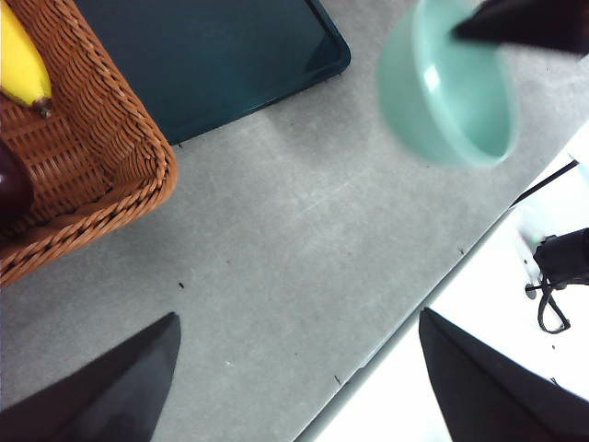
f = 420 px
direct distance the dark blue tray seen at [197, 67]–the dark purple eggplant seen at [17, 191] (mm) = 202
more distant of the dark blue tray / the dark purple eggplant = dark blue tray
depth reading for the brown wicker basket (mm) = 321
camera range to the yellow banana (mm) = 278
